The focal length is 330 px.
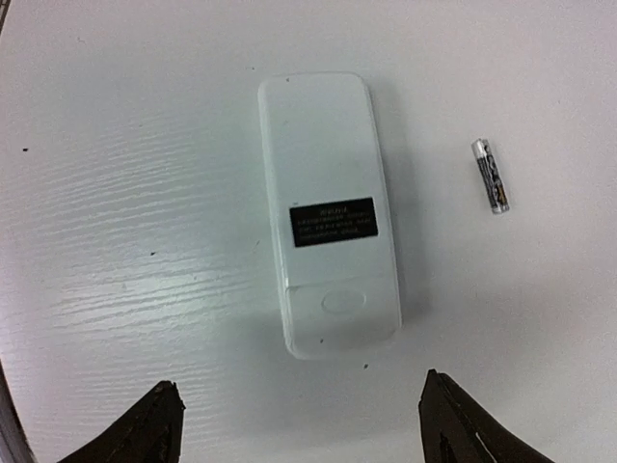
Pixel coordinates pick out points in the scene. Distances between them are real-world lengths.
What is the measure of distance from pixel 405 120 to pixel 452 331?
4.63 inches

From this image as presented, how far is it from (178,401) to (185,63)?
16.4 centimetres

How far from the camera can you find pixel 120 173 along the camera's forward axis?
0.153 metres

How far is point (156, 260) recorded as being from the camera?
0.500 ft

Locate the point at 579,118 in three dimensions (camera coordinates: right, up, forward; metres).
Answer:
(0.214, 0.087, 0.182)

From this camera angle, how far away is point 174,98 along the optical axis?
0.157 meters

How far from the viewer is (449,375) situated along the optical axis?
0.528 ft

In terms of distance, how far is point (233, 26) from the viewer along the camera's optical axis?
0.162 meters

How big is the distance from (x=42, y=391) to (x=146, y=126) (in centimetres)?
16.8

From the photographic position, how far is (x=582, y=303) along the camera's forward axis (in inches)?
6.78

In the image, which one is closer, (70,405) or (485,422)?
(485,422)

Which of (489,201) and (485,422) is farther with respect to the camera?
(489,201)

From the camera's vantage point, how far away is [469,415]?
66mm

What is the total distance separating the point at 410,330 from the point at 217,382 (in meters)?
0.102

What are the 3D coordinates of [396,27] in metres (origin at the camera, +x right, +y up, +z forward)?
(0.058, 0.125, 0.171)

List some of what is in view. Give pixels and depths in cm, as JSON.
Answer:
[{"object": "white remote", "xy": [328, 212], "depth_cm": 14.2}]

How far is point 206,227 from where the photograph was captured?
0.155m
